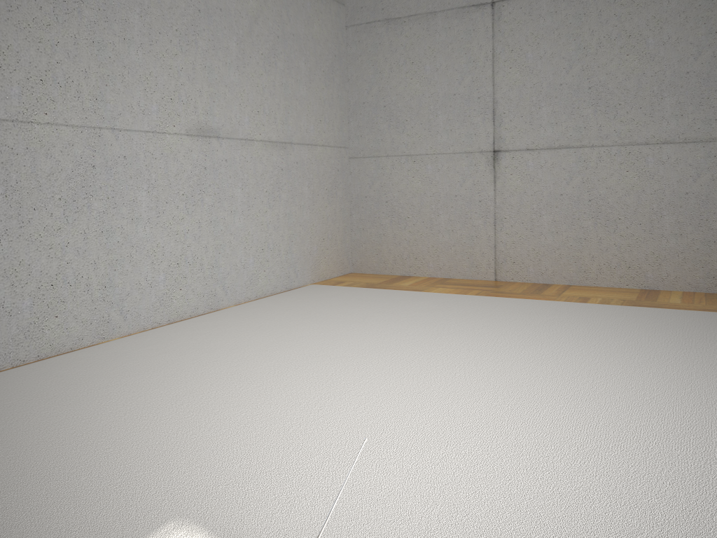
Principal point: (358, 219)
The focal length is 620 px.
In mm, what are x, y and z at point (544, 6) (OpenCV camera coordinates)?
(1473, -1685, 4904)

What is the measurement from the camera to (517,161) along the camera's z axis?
16.7 ft

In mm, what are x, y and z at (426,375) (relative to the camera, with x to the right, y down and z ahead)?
(299, 684, 2710)

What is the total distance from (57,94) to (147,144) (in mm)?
625

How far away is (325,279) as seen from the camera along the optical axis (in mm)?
5494

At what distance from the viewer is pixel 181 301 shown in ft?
13.0

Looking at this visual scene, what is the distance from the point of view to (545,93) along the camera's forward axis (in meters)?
4.95

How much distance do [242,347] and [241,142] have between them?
1.74 meters

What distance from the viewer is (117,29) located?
3.52 m

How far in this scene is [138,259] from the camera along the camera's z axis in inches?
144

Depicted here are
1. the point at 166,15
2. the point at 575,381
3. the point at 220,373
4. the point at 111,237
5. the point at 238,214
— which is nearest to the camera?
the point at 575,381

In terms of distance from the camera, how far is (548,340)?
10.7 feet

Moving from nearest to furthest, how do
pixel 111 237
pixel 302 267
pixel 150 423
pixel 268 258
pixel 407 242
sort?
pixel 150 423
pixel 111 237
pixel 268 258
pixel 302 267
pixel 407 242

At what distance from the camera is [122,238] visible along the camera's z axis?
3556mm

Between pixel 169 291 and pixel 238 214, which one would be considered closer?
pixel 169 291

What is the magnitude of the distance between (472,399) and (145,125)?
2490 mm

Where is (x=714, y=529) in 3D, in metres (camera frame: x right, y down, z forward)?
(0.85, 0.74, 1.48)

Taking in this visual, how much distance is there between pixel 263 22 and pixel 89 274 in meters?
2.35

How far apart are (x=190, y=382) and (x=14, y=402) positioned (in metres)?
0.69

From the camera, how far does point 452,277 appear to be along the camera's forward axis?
17.8 ft

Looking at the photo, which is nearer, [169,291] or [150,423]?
[150,423]

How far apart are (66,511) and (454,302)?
3054 mm

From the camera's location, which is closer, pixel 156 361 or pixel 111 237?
pixel 156 361
